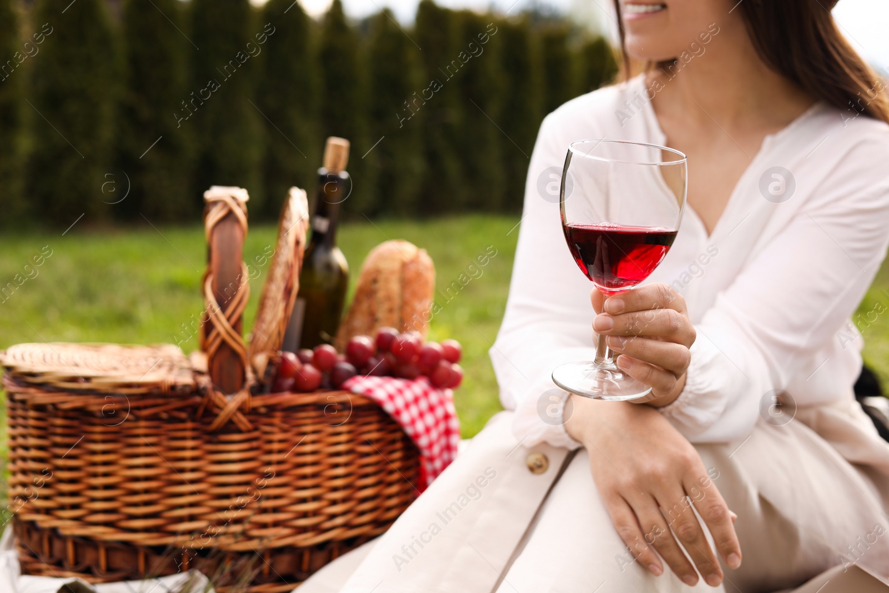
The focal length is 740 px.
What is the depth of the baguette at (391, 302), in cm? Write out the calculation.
Edge pixels: (382, 242), (341, 351)
True size ≈ 33.3 cm
Size in pixels = √((382 − 341)² + (351 − 242)²) = 116 px
Depth = focal length × true size ÷ size in pixels = 740 × 33.3 ÷ 116 = 212.4 cm
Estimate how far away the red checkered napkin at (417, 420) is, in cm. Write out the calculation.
Edge pixels: (355, 375), (433, 481)
True size ≈ 31.8 cm
Size in pixels = √((433 − 355)² + (481 − 375)²) = 132 px
Depth = focal length × true size ÷ size in pixels = 740 × 31.8 ÷ 132 = 178.3 cm
